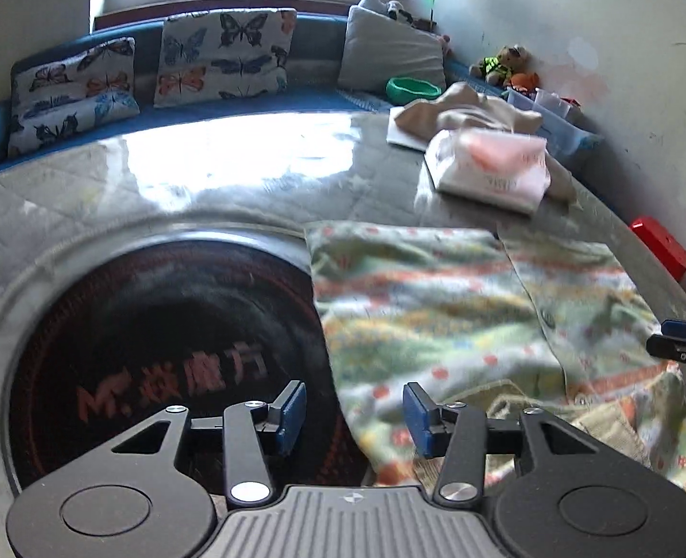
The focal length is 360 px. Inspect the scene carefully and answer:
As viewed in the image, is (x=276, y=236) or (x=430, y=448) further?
(x=276, y=236)

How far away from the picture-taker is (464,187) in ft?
1.097

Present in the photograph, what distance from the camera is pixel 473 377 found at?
0.179 meters

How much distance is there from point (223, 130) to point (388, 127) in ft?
0.698

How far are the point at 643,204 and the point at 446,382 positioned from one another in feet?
5.318

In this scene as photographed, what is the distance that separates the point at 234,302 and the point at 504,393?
167 millimetres

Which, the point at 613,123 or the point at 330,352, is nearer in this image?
the point at 330,352

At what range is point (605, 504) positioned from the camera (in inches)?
1.66

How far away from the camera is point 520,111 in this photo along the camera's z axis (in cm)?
43.2

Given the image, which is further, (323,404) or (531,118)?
(531,118)

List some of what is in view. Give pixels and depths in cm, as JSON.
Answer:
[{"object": "grey quilted table", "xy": [208, 190], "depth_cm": 29.0}, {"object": "folded pink-white garment", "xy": [491, 167], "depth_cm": 32.7}, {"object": "crumpled cream garment", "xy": [468, 108], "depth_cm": 45.9}]

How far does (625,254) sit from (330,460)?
1.452ft

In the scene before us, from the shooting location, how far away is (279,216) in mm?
277

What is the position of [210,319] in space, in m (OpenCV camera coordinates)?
(-0.079, 0.023, 0.202)

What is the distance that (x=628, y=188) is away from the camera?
118.2cm

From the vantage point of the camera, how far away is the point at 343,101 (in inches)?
58.11

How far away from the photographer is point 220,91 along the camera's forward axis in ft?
4.380

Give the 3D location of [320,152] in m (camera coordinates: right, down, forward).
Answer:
(-0.024, -0.136, 0.366)
